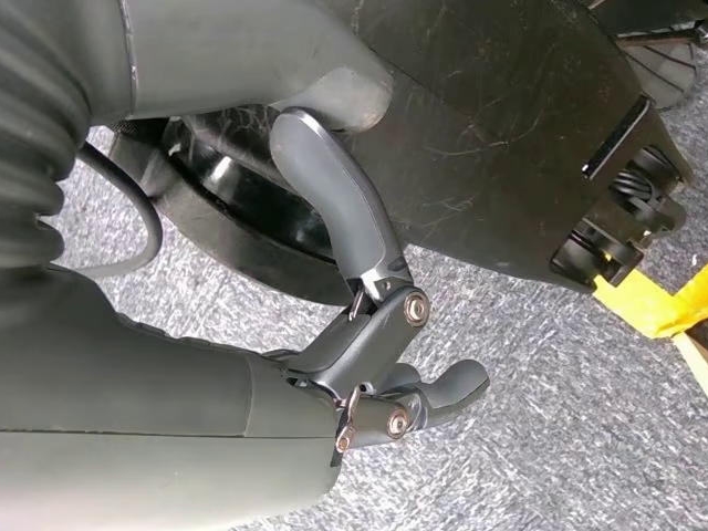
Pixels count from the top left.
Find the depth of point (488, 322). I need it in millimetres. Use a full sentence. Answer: In camera coordinates, point (488, 322) has a depth of 683 millimetres.
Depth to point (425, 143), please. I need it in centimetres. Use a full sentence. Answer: Point (425, 143) has a depth from the camera of 14.2 centimetres.
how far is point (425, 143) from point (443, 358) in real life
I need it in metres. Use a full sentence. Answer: The straight-line distance between point (443, 358) and point (425, 143) is 0.609 metres.
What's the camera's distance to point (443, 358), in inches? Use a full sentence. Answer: Point (443, 358) has a depth from the camera of 28.0 inches.
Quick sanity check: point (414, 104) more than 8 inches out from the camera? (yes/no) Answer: No
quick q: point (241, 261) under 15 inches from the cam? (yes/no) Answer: Yes
